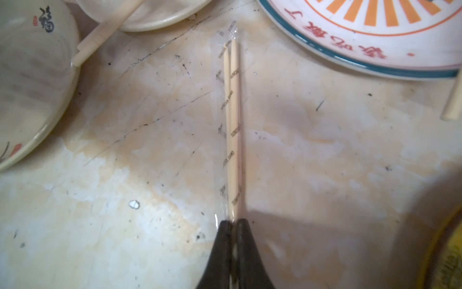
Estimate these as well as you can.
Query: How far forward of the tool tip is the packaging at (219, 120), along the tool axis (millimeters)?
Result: 49 mm.
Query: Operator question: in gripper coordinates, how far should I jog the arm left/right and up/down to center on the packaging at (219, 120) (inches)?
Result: 0.4 in left, 1.9 in up.
